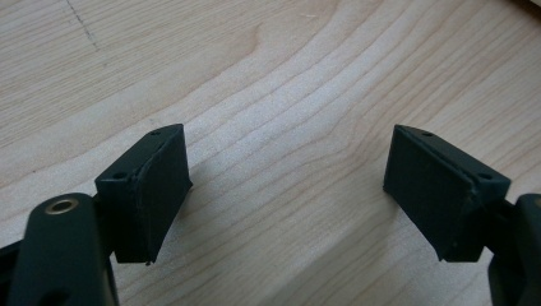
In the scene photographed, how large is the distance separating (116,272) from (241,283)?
0.139 feet

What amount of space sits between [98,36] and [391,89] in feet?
0.467

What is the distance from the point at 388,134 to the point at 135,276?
0.359ft

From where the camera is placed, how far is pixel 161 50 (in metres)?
0.132

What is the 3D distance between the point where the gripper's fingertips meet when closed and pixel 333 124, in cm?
2.5

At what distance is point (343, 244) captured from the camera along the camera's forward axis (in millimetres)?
98

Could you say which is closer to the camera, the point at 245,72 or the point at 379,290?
the point at 379,290

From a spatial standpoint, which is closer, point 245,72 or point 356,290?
point 356,290

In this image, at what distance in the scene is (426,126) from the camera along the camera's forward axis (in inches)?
4.61

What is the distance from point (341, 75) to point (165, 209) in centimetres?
9.4

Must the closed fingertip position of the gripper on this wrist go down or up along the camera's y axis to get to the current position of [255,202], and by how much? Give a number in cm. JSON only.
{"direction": "down", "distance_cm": 2.3}

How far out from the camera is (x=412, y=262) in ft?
0.313

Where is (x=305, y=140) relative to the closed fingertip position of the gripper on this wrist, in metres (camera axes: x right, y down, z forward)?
(0.010, 0.000, 0.006)

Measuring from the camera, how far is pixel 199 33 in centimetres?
13.7

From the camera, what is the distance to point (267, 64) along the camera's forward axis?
12.9 cm

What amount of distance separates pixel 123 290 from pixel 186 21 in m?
0.123

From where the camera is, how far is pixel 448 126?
0.117m

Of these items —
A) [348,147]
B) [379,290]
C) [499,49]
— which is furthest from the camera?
[499,49]

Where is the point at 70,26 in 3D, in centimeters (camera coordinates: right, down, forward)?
(-10.0, -6.4, 13.8)

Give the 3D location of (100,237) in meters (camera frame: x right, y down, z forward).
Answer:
(-0.035, 0.017, 0.056)

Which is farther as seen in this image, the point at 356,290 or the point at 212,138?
the point at 212,138

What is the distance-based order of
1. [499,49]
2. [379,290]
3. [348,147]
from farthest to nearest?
[499,49], [348,147], [379,290]

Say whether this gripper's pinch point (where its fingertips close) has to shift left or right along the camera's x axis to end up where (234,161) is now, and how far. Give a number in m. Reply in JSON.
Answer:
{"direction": "left", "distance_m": 0.019}

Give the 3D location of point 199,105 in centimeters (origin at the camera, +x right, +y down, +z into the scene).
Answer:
(-3.1, -2.1, 12.0)

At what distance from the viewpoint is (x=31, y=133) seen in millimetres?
114

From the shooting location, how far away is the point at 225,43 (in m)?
0.134

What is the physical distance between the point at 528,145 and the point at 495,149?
0.047 ft
